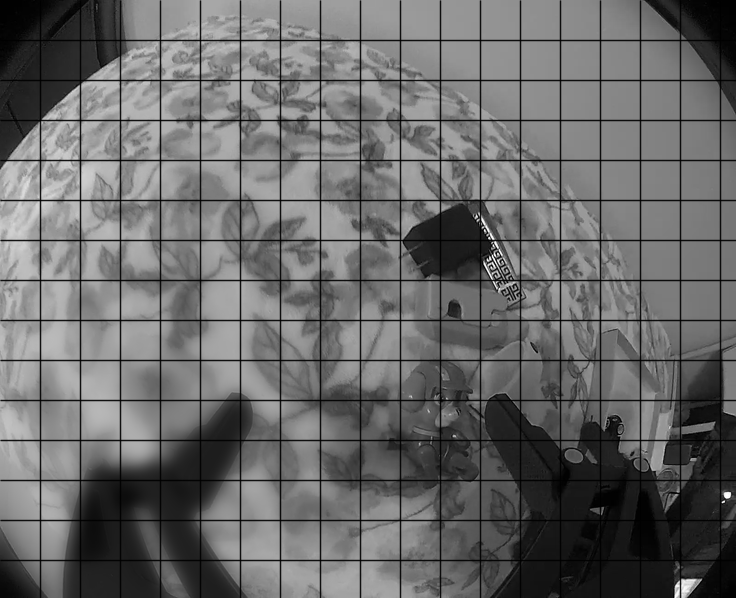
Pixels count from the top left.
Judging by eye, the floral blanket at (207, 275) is 6 inches from the camera.
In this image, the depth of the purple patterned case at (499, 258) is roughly 8 inches.
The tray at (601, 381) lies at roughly 9 inches from the camera.
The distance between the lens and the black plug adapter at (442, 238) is 7 inches.
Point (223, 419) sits 3 inches from the camera.
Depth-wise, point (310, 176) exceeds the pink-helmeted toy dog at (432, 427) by 2 inches.
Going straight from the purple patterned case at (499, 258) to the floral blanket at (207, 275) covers 8 inches.
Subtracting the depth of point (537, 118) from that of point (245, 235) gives -4 inches.
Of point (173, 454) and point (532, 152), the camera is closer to point (173, 454).
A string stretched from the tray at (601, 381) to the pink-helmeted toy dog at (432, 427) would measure 9 inches.
